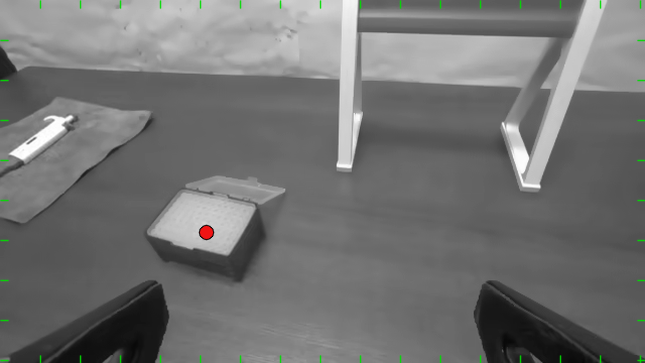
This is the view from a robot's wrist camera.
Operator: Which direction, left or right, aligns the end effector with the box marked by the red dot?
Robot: It's left for the box marked by the red dot.
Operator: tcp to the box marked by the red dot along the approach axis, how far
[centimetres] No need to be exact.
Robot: Roughly 25 centimetres ahead of the tips.
